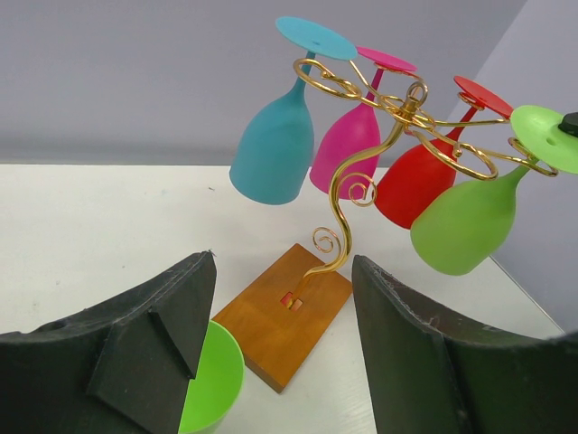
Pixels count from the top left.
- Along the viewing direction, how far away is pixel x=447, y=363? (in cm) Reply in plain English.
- From the lens, pixel x=447, y=363 is about 6.1 cm away.
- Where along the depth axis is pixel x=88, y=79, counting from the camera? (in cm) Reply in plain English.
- Along the camera's viewing axis, pixel x=88, y=79 is 53.7 cm out.
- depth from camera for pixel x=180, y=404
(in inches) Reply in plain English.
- From the viewpoint of this photo, pixel x=180, y=404 is 4.5 in away.
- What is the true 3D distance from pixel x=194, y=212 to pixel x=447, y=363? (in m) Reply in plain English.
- The real-world distance between pixel x=194, y=212 and pixel x=447, y=363 is approximately 0.567 m.
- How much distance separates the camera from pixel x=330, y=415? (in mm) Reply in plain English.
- Pixel x=330, y=415 sits 417 mm from the camera.
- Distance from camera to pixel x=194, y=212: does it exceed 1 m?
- Nope
